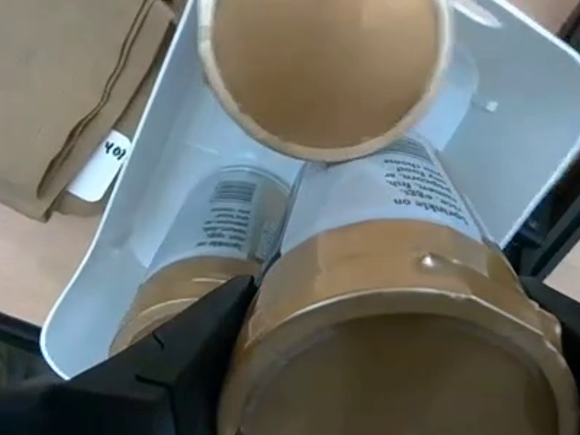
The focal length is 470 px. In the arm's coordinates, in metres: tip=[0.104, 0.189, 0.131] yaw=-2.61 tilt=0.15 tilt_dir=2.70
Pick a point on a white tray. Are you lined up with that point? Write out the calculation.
White tray: at (534, 74)
Spot straight below the gripper: (386, 294)
Gap right in the picture: about 0.065 m
Gap up in the picture: about 0.034 m
Picture right, in the arm's axes = (cos(yaw), sin(yaw)) = (cos(-2.61), sin(-2.61)) = (-0.862, -0.507)
Picture up, in the arm's axes = (-sin(yaw), cos(yaw)) = (0.507, -0.862)
Move = gap right * picture right + gap up * picture up = 0.065 * (-0.862, -0.507) + 0.034 * (0.507, -0.862) = (-0.039, -0.062) m
Target = tip + move = (0.104, 0.189) + (-0.039, -0.062) = (0.065, 0.127) m
Length of the move = sqrt((-0.039)^2 + (-0.062)^2) = 0.073 m
Lined up (within 0.02 m)? 0.073 >= 0.02, so no
